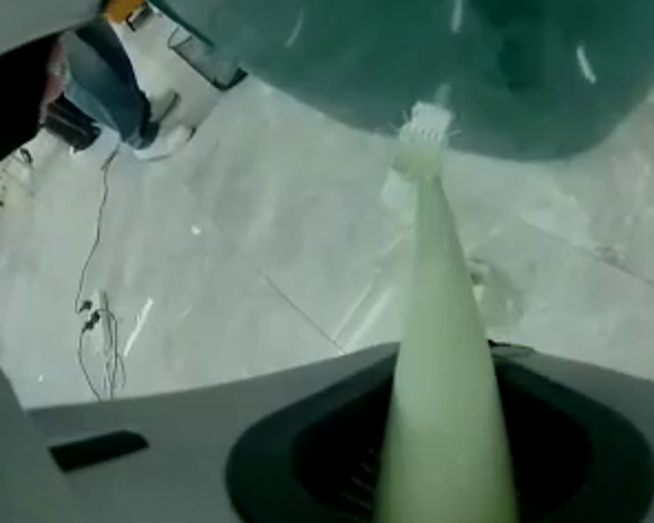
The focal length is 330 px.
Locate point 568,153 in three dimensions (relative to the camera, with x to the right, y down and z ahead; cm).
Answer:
(44.1, -18.9, 48.4)

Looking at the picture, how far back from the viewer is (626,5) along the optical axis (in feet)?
0.51

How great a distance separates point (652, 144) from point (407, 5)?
0.59 meters

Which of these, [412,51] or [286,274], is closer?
[412,51]

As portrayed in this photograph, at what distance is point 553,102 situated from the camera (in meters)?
0.33

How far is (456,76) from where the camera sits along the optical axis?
0.37 metres

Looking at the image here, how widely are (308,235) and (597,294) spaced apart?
0.63 metres

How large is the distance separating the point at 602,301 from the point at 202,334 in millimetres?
911

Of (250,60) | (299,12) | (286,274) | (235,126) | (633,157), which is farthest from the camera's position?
(235,126)

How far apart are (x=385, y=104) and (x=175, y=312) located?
806 mm

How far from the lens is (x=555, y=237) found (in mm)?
515

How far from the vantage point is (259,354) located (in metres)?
0.80

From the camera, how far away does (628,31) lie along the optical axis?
182mm

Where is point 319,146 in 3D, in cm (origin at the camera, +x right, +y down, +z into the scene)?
(-3.1, -30.3, 88.2)

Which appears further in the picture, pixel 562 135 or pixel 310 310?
pixel 310 310

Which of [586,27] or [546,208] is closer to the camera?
[586,27]

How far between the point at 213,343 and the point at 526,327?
28.63 inches

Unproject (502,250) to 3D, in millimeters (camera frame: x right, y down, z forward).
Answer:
(320, -10, 566)

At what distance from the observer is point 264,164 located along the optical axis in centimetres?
97.8

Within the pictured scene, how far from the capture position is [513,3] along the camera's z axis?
20.5 centimetres

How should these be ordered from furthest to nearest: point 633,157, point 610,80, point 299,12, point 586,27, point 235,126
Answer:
point 235,126
point 633,157
point 299,12
point 610,80
point 586,27

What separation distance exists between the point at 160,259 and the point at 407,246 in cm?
82.2

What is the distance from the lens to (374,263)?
2.311ft
